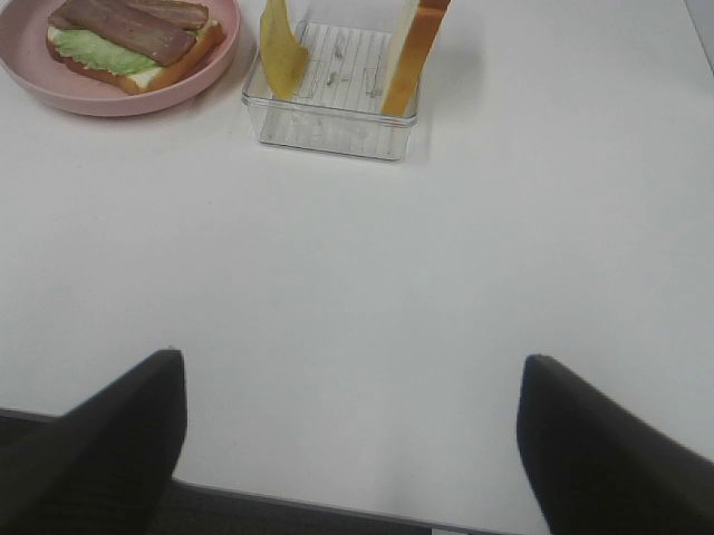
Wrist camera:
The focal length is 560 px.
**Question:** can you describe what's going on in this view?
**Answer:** a gripper with two dark fingers is over a mostly empty white table. at the far side there's some food on a dish at the left, next to a see-through basket holding a yellow item and an orange and white one.

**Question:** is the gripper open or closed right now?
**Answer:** the gripper is open, with its two dark fingers spread apart.

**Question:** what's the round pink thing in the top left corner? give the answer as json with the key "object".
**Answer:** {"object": "plate"}

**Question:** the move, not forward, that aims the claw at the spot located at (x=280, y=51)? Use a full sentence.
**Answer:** The in-plane displacement between the gripper axis and the spot located at (x=280, y=51) amounts to 5.6 cm left and 5.9 cm up.

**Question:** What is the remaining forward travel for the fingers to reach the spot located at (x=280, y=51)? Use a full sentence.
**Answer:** Counting only the direction the gripper points, the spot located at (x=280, y=51) is ahead of the jaw tips by 39.8 cm.

